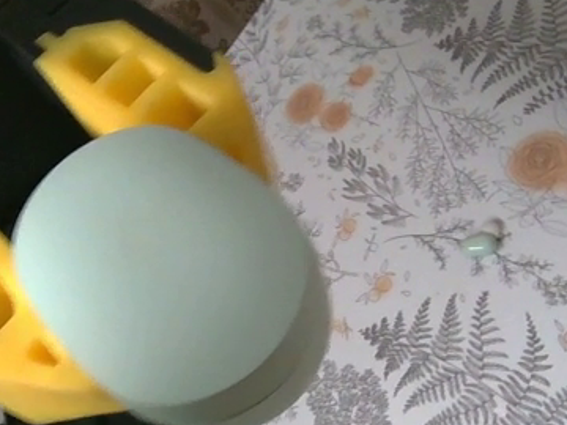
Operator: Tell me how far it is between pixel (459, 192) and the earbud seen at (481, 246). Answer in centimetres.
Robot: 4.9
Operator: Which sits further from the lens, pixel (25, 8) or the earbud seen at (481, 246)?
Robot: earbud seen at (481, 246)
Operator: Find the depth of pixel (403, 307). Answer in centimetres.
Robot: 42.8
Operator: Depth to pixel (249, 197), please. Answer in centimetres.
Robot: 9.2
